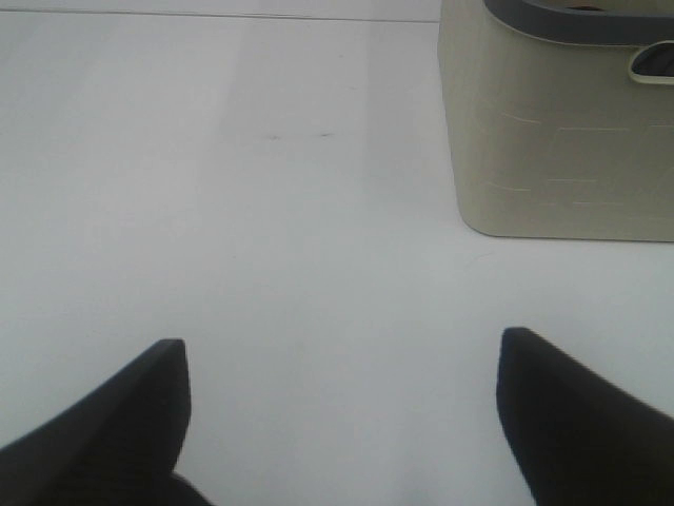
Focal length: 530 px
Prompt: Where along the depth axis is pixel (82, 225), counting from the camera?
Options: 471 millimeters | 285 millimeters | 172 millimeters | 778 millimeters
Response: 471 millimeters

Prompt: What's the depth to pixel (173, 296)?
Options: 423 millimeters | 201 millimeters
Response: 423 millimeters

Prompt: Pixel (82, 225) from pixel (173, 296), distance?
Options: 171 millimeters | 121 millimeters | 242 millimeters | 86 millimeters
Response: 121 millimeters

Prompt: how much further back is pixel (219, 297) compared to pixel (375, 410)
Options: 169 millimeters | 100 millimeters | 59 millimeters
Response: 59 millimeters

